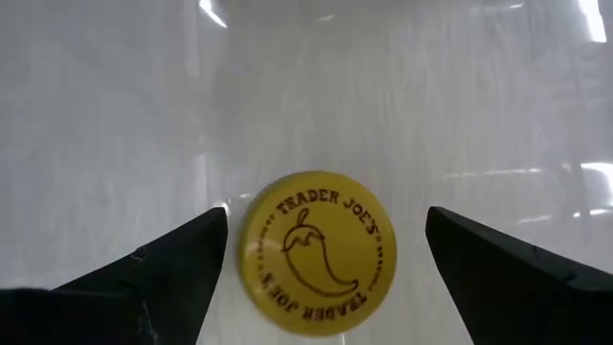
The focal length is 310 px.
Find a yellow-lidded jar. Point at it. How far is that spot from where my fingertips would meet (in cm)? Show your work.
Where the fingertips would meet: pixel (335, 224), depth ~ 10.9 cm
Yellow-lidded jar: pixel (318, 251), depth ~ 8.6 cm
Ahead = object depth - fingertip depth = 8.6 - 10.9 = -2.3 cm
Right of the fingertips ~ -0.7 cm
Down from the fingertips ~ 0.4 cm
Total distance = sqrt(ahead**2 + right**2 + down**2) = sqrt((-2.3)**2 + (-0.7)**2 + 0.4**2) = 2.4 cm
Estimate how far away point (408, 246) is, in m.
0.20
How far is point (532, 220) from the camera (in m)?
0.21
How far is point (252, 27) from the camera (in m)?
0.21
